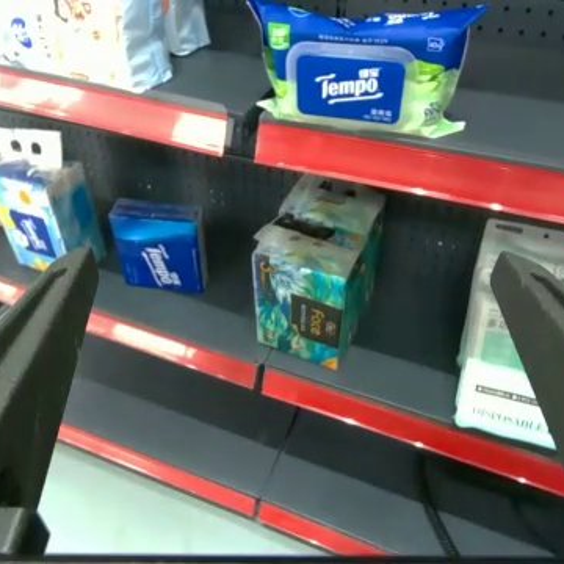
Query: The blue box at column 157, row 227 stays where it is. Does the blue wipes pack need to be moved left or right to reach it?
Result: left
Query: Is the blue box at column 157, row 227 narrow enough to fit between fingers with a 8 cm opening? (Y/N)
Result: N
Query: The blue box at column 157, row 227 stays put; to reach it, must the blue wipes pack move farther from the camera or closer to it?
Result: farther
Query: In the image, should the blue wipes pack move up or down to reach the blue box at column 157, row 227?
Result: down
